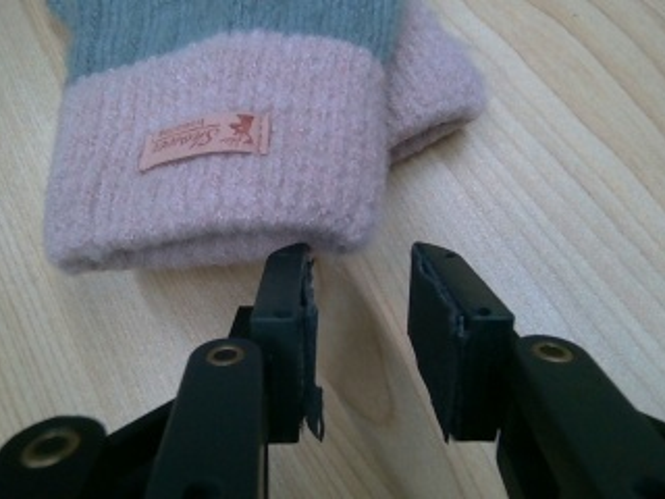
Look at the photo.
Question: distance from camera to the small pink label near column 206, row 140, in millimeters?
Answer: About 106 millimeters

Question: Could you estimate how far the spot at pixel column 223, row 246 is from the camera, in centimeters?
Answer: About 10.5 centimeters

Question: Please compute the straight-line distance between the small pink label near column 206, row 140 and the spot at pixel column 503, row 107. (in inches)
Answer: About 3.6 inches

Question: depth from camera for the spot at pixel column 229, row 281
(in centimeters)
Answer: About 12.8 centimeters

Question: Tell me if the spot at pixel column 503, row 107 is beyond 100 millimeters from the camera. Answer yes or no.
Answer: Yes

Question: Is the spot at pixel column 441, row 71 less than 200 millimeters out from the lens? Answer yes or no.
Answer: Yes

